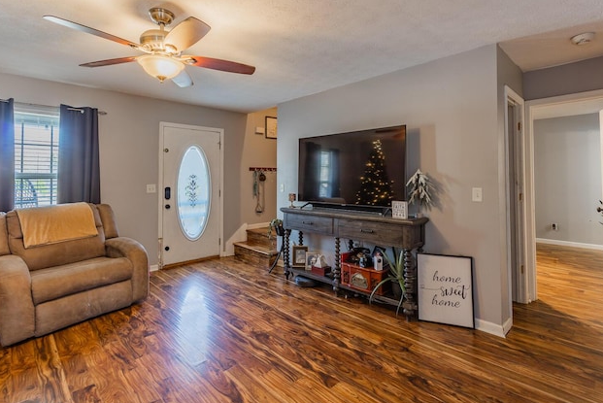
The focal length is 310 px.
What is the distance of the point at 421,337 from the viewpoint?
2485 millimetres

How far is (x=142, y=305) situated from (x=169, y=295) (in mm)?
306

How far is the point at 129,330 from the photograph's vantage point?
258 cm

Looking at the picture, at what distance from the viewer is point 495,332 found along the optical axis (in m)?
2.54

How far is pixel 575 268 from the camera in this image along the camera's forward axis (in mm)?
4256

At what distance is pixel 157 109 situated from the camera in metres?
4.29

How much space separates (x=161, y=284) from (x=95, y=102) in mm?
2353

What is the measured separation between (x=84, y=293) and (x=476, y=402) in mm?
3064

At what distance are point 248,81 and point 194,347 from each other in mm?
2707

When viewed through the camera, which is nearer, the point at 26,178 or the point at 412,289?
the point at 412,289

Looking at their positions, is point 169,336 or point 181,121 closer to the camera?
point 169,336

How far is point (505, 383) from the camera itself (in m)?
1.92

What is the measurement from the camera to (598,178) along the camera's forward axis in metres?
5.31

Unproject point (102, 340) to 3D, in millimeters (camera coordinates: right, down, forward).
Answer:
(-1568, 1093, 2427)

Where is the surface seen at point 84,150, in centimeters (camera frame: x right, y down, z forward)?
(-253, -60, 361)

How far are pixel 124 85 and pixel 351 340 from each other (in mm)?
3701

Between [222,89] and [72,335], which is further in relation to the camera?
[222,89]

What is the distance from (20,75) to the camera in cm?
328

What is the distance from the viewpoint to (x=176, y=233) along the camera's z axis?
4520 millimetres

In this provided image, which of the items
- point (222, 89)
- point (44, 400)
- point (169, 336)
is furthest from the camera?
point (222, 89)

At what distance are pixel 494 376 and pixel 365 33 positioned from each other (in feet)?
8.31

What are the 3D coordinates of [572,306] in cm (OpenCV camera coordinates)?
(264, 102, 306)

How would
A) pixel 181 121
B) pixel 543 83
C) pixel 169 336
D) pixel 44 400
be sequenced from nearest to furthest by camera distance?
pixel 44 400 → pixel 169 336 → pixel 543 83 → pixel 181 121
